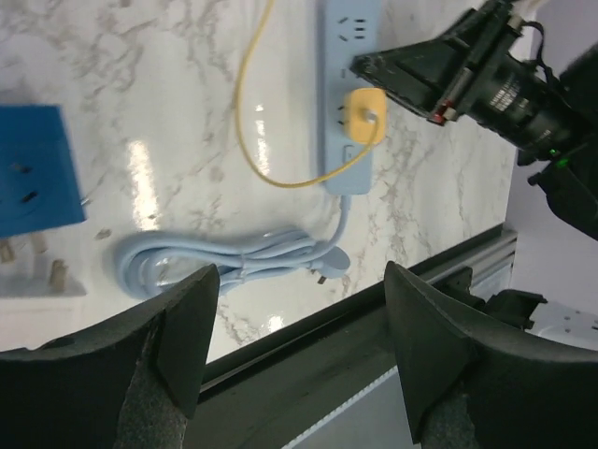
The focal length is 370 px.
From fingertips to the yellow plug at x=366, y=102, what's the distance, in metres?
The yellow plug at x=366, y=102 is 0.186 m away.
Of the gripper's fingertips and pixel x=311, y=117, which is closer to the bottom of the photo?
The gripper's fingertips are nearer the bottom of the photo than pixel x=311, y=117.
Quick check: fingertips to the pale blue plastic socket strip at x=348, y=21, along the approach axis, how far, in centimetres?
24.6 cm ahead.
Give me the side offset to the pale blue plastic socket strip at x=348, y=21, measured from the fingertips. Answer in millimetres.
For the pale blue plastic socket strip at x=348, y=21: 39 mm right.
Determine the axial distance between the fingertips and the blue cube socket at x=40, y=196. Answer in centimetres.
Approx. 4.0 cm.
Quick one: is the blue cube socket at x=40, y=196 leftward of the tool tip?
Yep
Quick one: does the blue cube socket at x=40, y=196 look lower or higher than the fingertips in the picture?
In the picture, the blue cube socket at x=40, y=196 appears higher than the fingertips.
